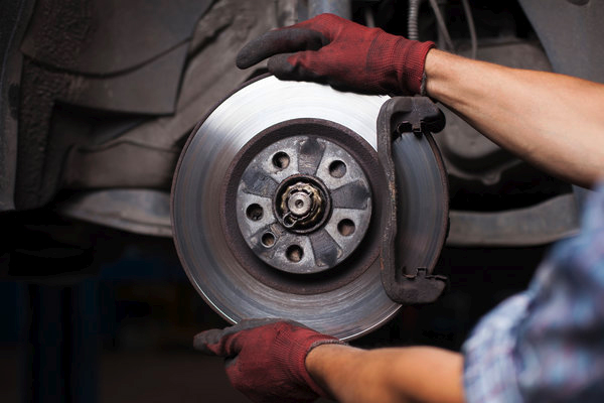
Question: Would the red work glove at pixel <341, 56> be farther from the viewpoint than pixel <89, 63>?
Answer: Nope.

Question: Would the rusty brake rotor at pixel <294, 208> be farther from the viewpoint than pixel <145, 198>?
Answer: Nope.

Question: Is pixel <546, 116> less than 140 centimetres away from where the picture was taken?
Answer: Yep.

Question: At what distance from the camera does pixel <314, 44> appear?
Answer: 108.1 centimetres.

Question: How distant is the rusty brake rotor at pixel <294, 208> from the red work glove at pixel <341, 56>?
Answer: 17.3 centimetres.

